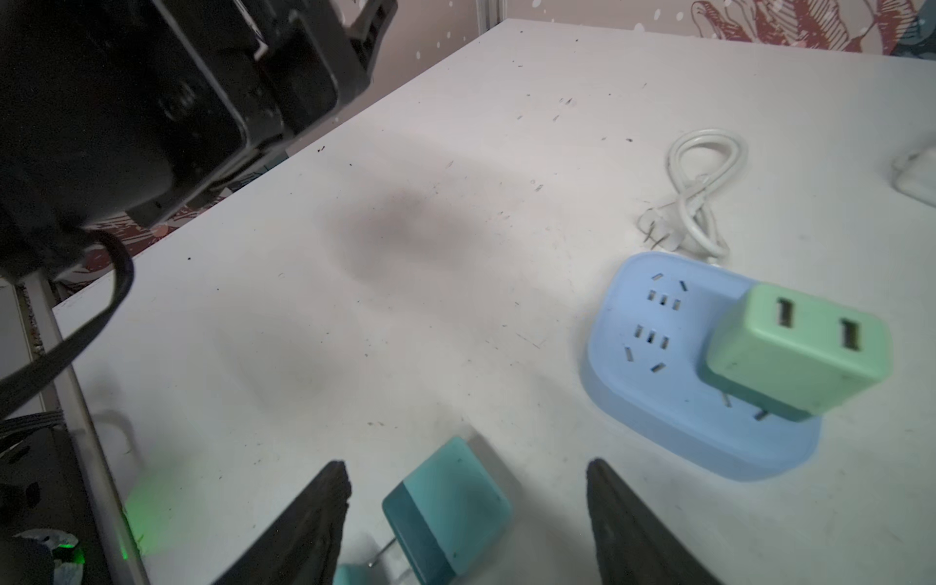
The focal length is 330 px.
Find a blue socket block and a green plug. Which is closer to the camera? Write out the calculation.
Blue socket block: at (653, 355), depth ≈ 16.3 cm
Green plug: at (795, 349), depth ≈ 11.4 cm
Comparison: 11.4 < 16.3
Closer: green plug
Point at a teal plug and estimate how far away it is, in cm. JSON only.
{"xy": [445, 511], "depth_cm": 13.9}
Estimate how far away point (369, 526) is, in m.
0.162
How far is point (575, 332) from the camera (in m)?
0.209
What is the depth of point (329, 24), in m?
0.088
